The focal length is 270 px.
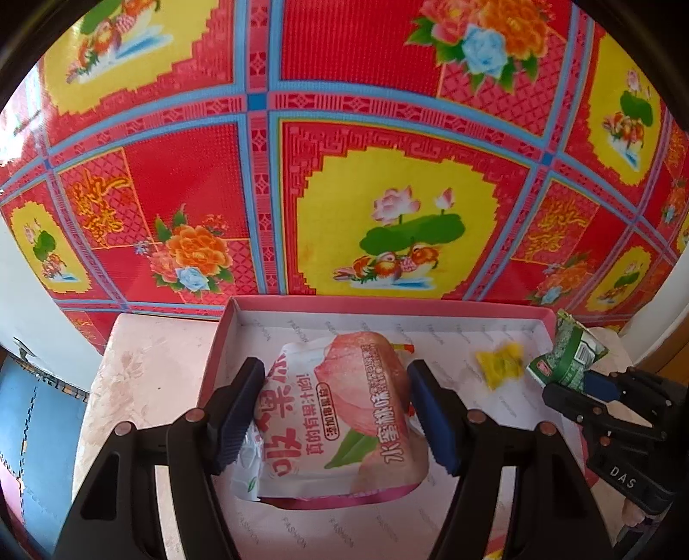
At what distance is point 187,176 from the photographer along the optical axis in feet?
0.343

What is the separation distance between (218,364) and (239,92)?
5.72 inches

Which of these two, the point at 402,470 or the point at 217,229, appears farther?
the point at 217,229

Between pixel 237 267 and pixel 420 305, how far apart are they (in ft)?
0.414

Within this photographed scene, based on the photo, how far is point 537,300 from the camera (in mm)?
185

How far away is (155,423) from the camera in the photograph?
0.131 metres

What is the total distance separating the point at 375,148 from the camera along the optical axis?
10.1 cm

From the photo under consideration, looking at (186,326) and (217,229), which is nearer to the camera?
(217,229)

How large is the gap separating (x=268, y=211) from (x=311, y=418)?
0.097m

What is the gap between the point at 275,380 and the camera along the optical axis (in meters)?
0.103

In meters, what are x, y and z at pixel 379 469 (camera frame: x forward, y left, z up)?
(0.074, -0.015, -0.059)

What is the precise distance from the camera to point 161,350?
0.551 feet

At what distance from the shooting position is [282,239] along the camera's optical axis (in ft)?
0.457

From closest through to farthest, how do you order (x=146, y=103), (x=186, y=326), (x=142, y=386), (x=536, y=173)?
1. (x=146, y=103)
2. (x=536, y=173)
3. (x=142, y=386)
4. (x=186, y=326)

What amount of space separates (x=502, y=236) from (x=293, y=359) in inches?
5.50

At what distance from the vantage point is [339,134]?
97 mm

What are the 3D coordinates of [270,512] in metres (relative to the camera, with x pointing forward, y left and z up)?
(0.108, 0.036, -0.124)

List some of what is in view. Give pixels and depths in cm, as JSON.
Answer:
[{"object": "peach pouch", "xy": [340, 425], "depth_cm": 8.6}]
